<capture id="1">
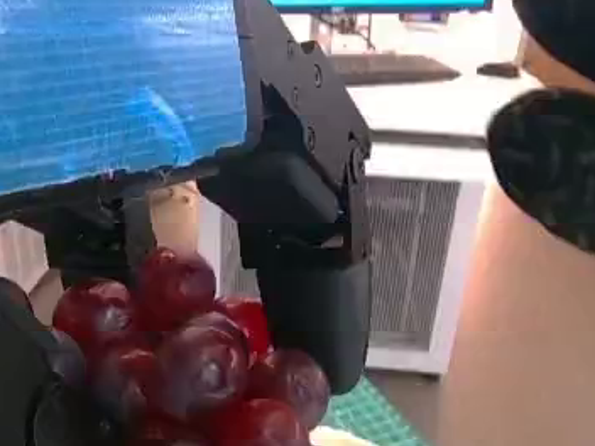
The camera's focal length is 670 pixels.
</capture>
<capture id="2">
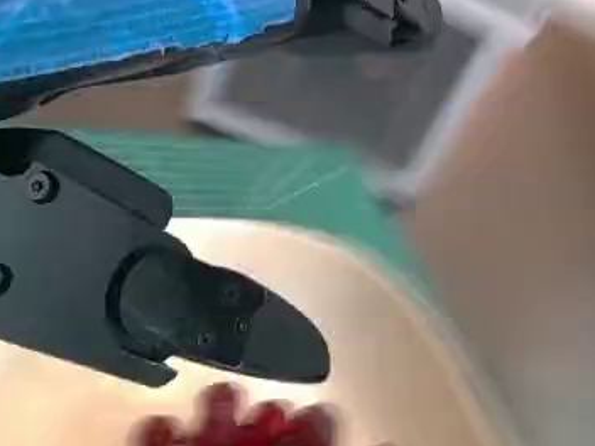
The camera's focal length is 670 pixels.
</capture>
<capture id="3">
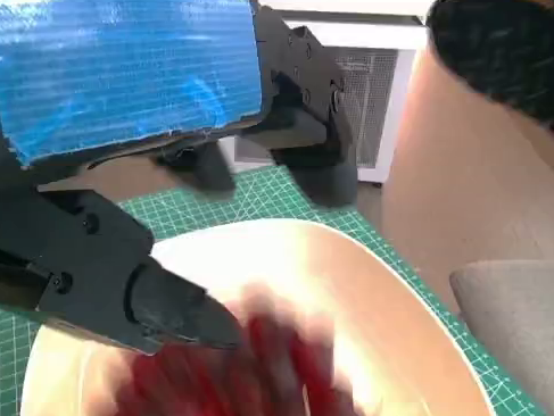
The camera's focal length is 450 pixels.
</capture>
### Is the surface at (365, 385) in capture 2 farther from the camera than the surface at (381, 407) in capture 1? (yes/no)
No.

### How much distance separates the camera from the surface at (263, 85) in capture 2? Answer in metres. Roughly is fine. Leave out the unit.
1.6

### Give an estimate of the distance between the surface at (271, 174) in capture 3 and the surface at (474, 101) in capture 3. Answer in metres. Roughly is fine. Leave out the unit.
2.2

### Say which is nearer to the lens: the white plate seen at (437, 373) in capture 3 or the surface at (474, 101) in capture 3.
white plate seen at (437, 373) in capture 3

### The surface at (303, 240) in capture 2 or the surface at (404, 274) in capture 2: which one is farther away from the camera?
surface at (404, 274) in capture 2

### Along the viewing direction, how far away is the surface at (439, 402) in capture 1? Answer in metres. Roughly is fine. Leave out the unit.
1.6

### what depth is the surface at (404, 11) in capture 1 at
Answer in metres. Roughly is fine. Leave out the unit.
1.3

